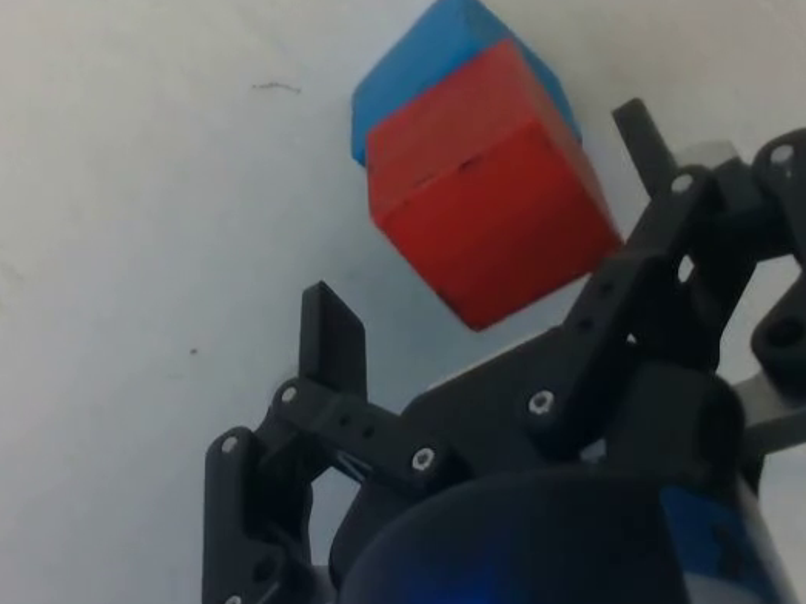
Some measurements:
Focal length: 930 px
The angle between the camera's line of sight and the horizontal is 53 degrees.
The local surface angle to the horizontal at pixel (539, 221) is 3 degrees.
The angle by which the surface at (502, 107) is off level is 89 degrees.
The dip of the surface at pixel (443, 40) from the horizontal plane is 88 degrees.
